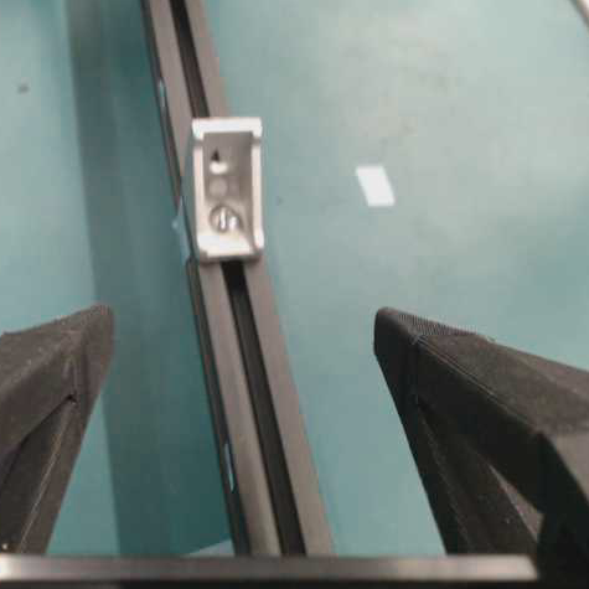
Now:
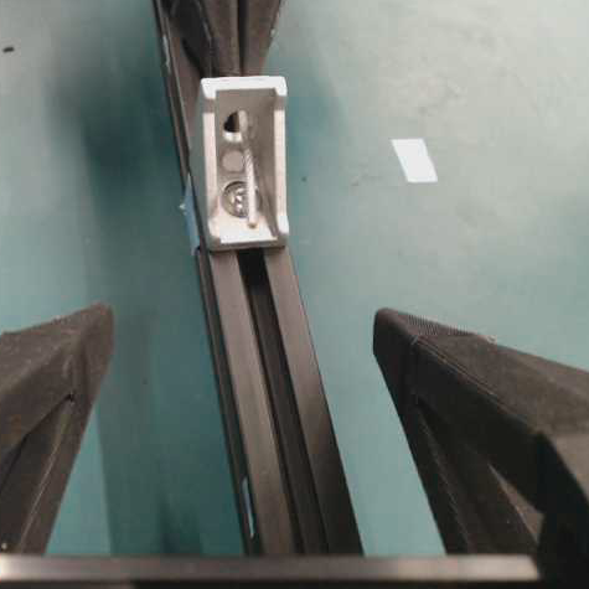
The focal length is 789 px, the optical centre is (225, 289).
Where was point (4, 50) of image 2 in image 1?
[18, 89]
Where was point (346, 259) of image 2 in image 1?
[315, 272]
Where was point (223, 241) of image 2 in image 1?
[210, 254]
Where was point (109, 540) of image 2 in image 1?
[114, 508]
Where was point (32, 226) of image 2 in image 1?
[43, 243]
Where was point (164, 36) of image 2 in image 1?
[160, 82]
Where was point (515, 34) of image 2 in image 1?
[465, 75]
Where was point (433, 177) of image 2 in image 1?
[391, 201]
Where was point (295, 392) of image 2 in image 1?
[270, 379]
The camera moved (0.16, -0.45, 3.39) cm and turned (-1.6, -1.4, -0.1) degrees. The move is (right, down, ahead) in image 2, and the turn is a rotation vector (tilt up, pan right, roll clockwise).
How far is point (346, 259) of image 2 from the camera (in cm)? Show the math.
Same point in image 1: (315, 272)
Lens distortion: small
Corrected for the turn = (315, 272) rotated by (1.6, 1.4, 0.1) degrees = (335, 250)
Disparity in x = 335 − 346 = -11 px
Pixels from centre = 335 − 225 = 110 px
Depth = (focal length × move right − pixels from centre × move ahead) / disparity = (789 × 0.16 − 110 × 3.39) / (-11) = (126.24 − 372.9) / (-11) = -246.66 / (-11) = 22.4 cm
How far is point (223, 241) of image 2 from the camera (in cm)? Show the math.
Same point in image 1: (210, 254)
Lens distortion: small
Corrected for the turn = (210, 254) rotated by (1.6, 1.4, 0.1) degrees = (229, 232)
Disparity in y = 232 − 241 = -9 px, too small to triangulate
Depth by eye ≈ 17.6 cm
